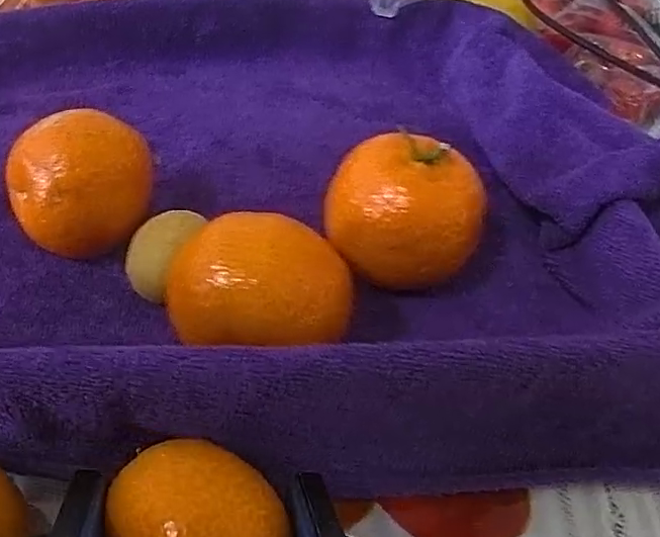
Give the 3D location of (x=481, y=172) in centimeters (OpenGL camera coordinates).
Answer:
(5.6, 3.5, -22.2)

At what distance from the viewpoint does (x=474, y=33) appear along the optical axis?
0.825 ft

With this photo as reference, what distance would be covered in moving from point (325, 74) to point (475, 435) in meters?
0.190

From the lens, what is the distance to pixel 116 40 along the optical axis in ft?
0.842

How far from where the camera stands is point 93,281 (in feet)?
0.551

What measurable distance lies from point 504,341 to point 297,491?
0.051m

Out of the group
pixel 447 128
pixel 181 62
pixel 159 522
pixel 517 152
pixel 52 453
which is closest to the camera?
pixel 159 522

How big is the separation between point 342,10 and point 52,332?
0.192 m

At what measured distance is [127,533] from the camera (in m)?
0.093

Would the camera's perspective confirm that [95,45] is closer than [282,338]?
No

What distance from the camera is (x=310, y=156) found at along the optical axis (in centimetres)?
22.2

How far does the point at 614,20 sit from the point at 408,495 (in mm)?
281

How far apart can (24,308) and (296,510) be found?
10.2 cm

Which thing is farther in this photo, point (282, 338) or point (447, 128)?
point (447, 128)

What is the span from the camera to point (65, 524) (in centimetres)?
8.7

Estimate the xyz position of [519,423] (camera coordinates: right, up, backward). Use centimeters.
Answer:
(4.1, -3.2, -12.7)

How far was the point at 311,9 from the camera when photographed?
10.38 inches

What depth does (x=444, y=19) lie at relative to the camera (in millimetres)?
268

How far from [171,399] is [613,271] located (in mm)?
127

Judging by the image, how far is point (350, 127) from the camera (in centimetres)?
23.9

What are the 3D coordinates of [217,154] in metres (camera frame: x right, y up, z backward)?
(-0.039, 0.041, -0.218)

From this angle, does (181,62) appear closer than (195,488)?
No

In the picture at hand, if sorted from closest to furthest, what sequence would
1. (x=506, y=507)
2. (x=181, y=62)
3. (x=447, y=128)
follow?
(x=506, y=507) < (x=447, y=128) < (x=181, y=62)
